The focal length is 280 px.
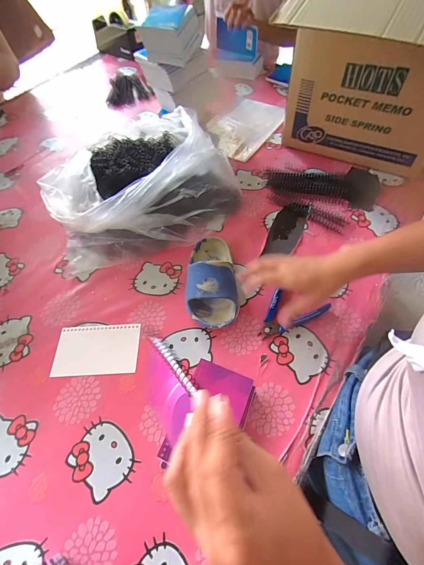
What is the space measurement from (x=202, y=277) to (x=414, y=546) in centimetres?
35.9

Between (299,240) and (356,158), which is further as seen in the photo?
(356,158)

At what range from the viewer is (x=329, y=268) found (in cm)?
38.1

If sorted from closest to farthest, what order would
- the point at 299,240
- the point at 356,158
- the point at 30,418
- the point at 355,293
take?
the point at 30,418 < the point at 355,293 < the point at 299,240 < the point at 356,158

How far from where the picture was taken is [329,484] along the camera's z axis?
33.6cm

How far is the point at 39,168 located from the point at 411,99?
82.2 cm

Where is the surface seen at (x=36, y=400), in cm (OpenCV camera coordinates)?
(-25.5, 17.2, 41.0)

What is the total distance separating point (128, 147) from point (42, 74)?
1.47 meters

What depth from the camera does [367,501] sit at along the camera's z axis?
0.29m

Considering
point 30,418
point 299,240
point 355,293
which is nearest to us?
point 30,418

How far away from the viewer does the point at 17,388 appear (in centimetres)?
42.2

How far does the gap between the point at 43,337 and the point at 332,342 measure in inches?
18.12

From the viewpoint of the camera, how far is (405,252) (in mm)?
370

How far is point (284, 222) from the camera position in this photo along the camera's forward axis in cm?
56.2

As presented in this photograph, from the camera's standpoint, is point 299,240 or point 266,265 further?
point 299,240

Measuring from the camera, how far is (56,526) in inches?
13.13

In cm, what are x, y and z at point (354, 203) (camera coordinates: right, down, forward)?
(29.0, -16.1, 57.6)

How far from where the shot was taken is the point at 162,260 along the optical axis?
0.53m

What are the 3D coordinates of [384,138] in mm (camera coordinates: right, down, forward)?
(342, -287, 563)

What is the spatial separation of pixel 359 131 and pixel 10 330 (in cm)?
75.4

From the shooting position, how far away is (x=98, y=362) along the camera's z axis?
43.5cm

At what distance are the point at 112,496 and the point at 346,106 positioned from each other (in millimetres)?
750
